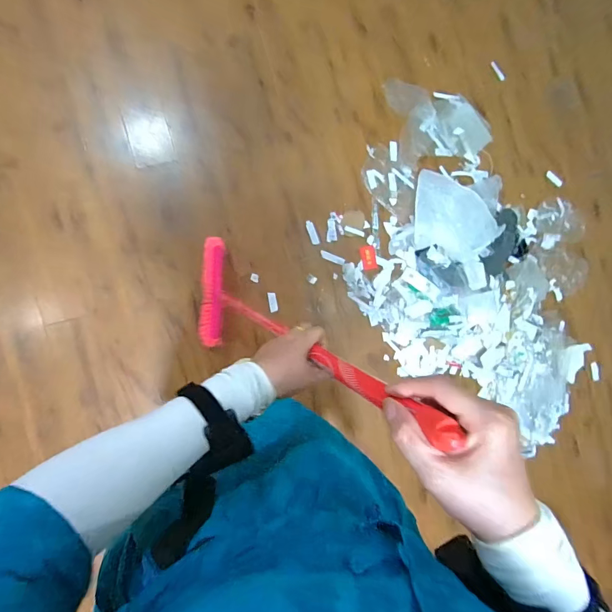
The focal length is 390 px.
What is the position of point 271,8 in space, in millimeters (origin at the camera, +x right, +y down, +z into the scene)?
(-121, -1040, 1349)

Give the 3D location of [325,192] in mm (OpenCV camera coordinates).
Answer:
(68, -404, 1378)

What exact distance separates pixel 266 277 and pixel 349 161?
0.52 m

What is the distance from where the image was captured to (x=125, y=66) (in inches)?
48.95

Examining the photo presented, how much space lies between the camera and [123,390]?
1.21m

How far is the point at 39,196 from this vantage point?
1.18m

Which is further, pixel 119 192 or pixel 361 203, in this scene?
pixel 361 203

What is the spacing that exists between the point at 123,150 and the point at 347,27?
0.91m

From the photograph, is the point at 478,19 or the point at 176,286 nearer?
the point at 176,286

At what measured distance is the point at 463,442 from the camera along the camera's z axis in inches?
10.40

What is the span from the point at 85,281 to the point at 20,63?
27.93 inches

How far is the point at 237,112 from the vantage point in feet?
4.26

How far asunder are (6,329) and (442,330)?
4.603 ft

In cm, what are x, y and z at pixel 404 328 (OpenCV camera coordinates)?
(35.0, 8.0, 137.0)

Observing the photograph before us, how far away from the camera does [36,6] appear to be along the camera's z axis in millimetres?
1200

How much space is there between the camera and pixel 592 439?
4.780 ft

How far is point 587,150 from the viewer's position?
4.947ft

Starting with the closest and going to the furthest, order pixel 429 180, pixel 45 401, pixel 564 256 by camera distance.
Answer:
pixel 45 401
pixel 429 180
pixel 564 256

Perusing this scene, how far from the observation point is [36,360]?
1180mm

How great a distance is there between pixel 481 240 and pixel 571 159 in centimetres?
60.5

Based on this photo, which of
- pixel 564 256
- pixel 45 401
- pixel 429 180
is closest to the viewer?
pixel 45 401

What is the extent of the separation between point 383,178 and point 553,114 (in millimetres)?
730
